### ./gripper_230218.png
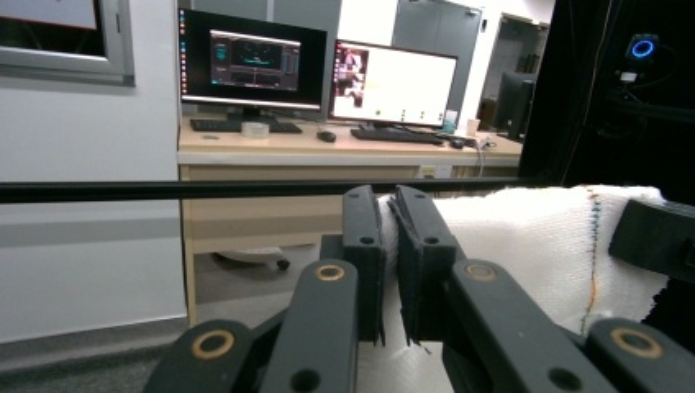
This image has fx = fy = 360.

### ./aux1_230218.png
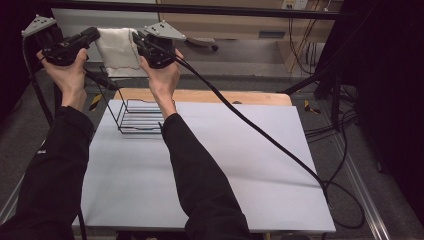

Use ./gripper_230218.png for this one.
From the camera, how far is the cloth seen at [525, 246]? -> 0.13 meters
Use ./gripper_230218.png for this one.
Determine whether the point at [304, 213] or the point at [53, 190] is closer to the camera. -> the point at [53, 190]
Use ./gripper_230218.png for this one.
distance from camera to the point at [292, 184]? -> 0.99 meters
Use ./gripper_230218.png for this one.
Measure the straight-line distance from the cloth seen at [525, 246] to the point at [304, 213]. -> 1.33 meters
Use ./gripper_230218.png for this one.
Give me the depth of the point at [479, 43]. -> 4.94 meters
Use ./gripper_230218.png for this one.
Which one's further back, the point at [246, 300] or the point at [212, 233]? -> the point at [246, 300]
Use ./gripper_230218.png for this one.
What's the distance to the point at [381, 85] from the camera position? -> 1.70 meters
